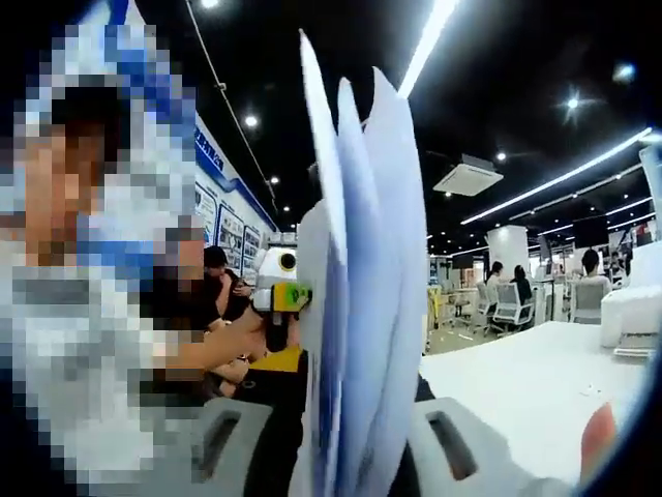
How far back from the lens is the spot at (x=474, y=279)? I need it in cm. The camera is separated from the spot at (x=474, y=279) by 447 cm.
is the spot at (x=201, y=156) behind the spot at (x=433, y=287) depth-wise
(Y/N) N
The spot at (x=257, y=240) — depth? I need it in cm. The distance between the camera and the spot at (x=257, y=240) comes out to 422 cm.
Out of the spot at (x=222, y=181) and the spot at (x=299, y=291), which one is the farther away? Measured from the camera, the farther of the spot at (x=222, y=181) and the spot at (x=299, y=291) is the spot at (x=222, y=181).
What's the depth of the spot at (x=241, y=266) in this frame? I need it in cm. The distance between the lens and the spot at (x=241, y=266) is 344 cm.
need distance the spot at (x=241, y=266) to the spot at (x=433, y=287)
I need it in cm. The estimated distance from the spot at (x=433, y=287) to the spot at (x=241, y=266) is 296 cm.
